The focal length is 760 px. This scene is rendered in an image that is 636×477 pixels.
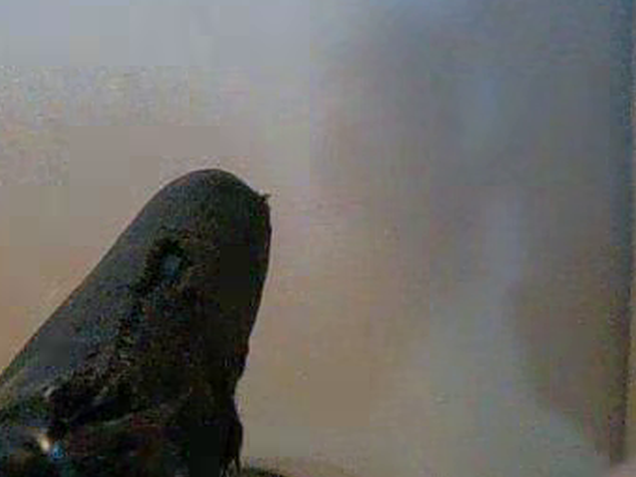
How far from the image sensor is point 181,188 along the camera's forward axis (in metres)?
0.09

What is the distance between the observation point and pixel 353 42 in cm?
31.3

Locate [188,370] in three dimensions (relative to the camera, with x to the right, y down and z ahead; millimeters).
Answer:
(-12, 12, 75)

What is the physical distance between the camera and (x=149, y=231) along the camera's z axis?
0.08 meters

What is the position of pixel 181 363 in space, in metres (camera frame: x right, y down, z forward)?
(-0.012, 0.011, 0.074)

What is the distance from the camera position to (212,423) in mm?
79

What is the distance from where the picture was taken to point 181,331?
75mm

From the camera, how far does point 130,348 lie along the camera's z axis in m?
0.07

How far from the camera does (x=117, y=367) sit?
0.223 feet

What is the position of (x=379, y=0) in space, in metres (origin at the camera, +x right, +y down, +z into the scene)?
(0.025, -0.095, 0.297)

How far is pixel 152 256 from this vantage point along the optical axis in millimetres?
80

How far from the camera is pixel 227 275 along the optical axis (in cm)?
8.5
